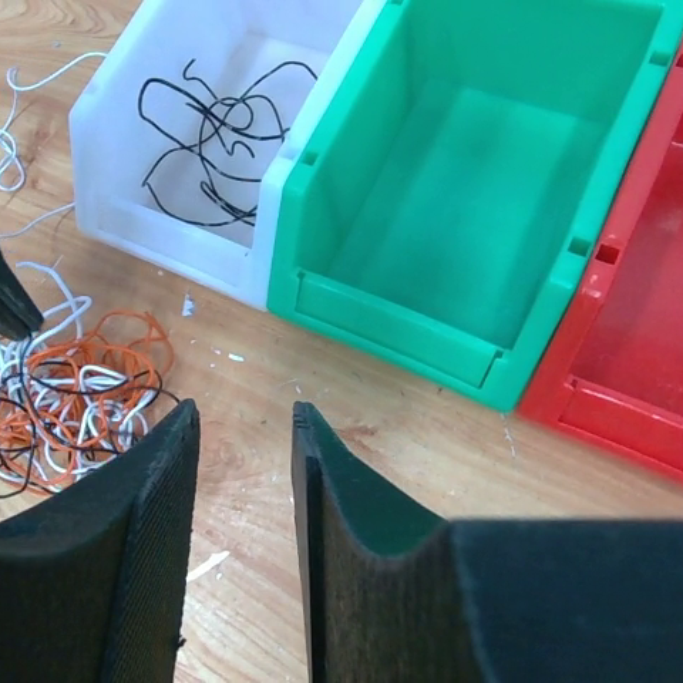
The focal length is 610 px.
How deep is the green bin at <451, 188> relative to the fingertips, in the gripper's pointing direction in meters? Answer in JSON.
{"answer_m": 0.190}
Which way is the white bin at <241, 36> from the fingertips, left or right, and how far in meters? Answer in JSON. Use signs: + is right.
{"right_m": -0.014}
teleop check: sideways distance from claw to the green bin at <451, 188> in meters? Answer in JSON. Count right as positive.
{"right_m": 0.101}
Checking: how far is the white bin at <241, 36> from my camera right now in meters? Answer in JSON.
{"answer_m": 0.381}
